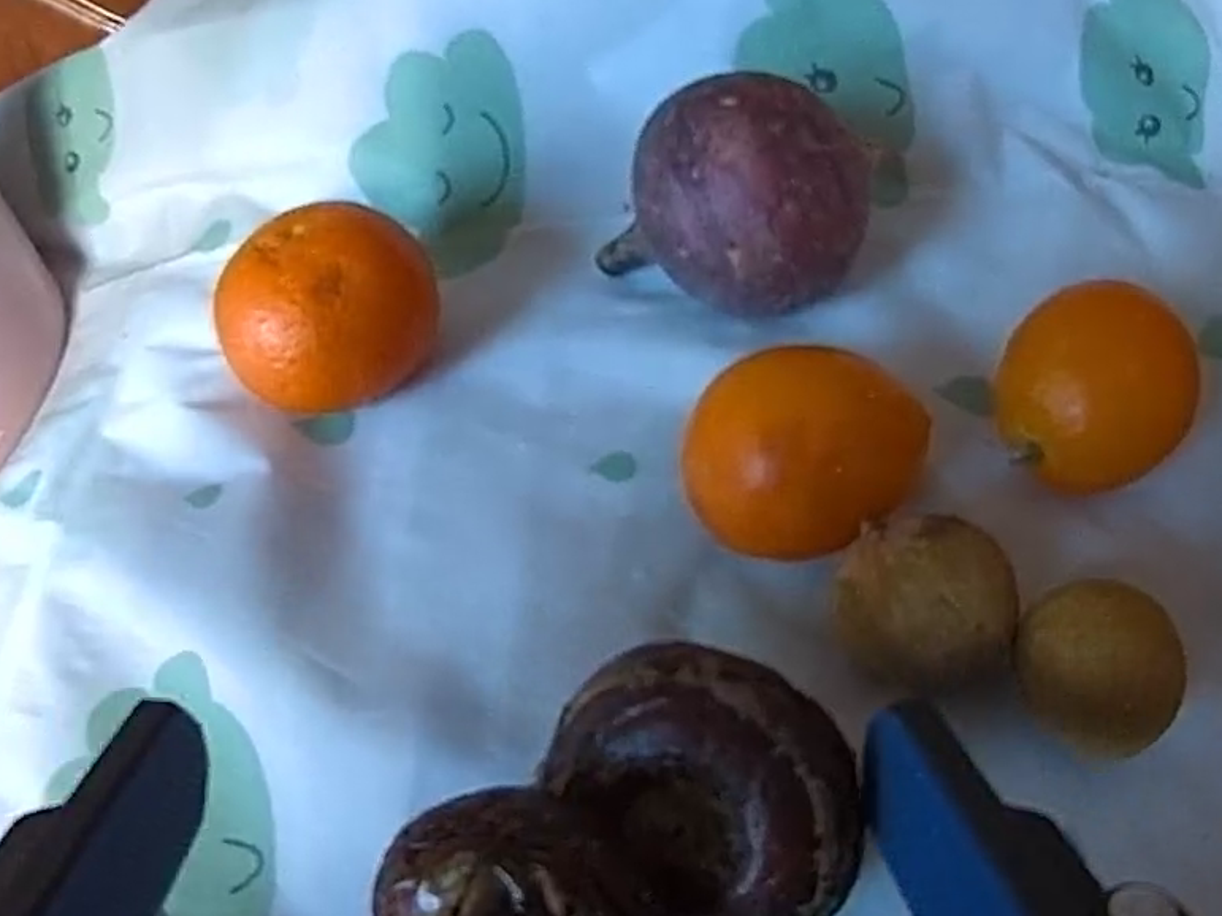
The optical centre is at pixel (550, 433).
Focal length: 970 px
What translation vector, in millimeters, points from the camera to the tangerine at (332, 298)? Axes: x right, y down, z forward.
-37, -30, 180
